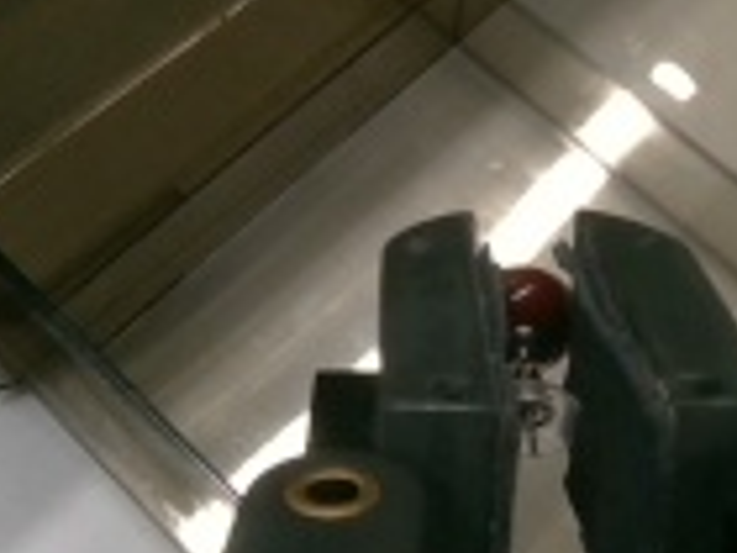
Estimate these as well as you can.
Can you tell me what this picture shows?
A dark gripper is seen close up with a small, shiny dark red object between its jaws, in front of a glossy surface with bright reflections.

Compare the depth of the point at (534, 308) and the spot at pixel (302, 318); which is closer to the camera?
Pretty sure it's the point at (534, 308).

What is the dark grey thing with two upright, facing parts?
A gripper's jaws

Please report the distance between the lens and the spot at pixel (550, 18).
Depth: 17.5 centimetres.

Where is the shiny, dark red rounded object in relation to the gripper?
It is between the gripper's two jaws.

